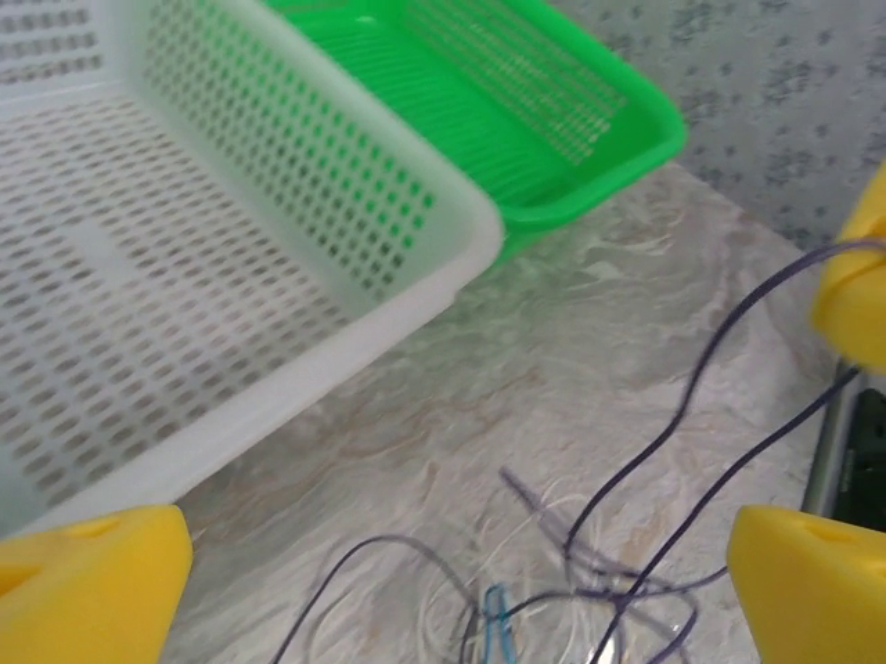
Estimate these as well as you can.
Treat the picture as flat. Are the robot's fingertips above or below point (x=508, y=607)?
The robot's fingertips appear above point (x=508, y=607) in the picture.
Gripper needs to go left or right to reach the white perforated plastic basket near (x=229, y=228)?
My answer: left.
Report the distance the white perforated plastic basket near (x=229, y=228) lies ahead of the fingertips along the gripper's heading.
Approx. 26.4 cm.
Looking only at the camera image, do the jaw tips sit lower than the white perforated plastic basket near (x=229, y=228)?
Yes.
